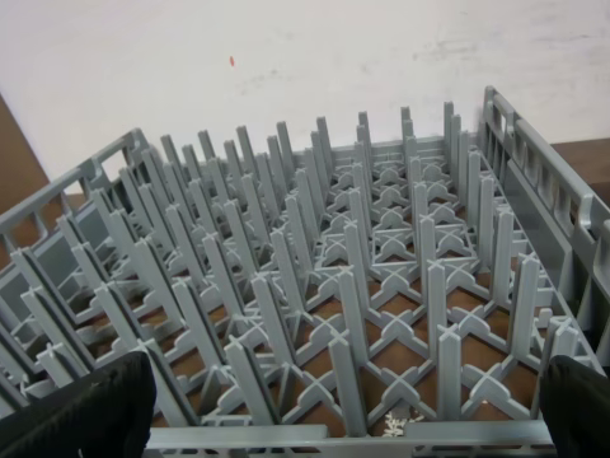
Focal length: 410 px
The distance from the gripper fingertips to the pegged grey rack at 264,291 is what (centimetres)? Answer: 17.4
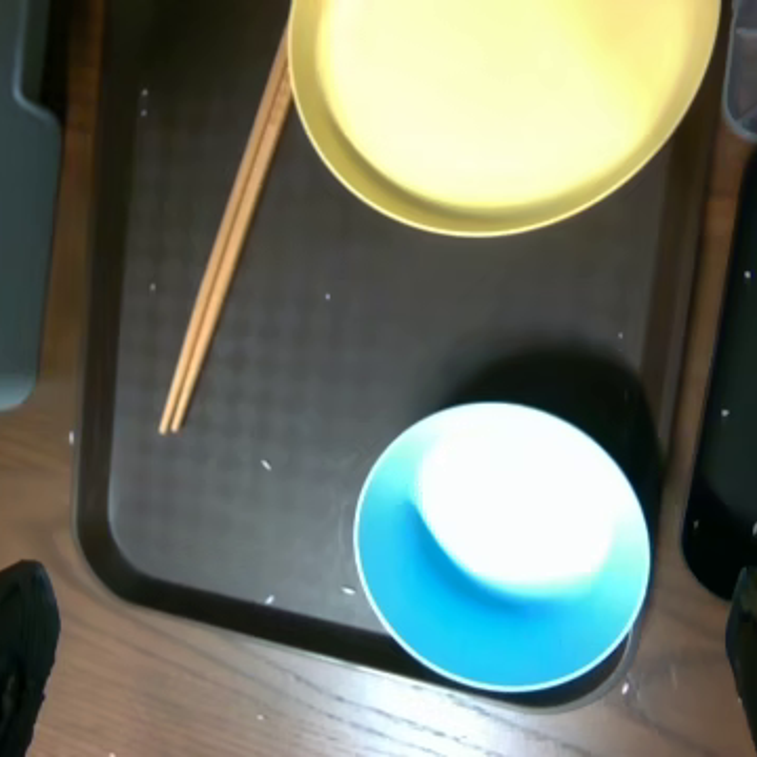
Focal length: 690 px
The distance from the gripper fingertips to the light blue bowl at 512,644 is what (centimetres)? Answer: 23.0
